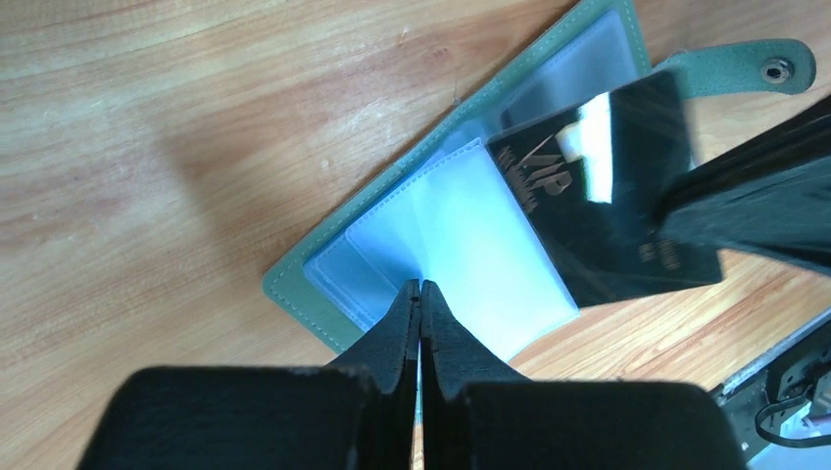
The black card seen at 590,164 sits 70 mm from the gripper's fingertips.
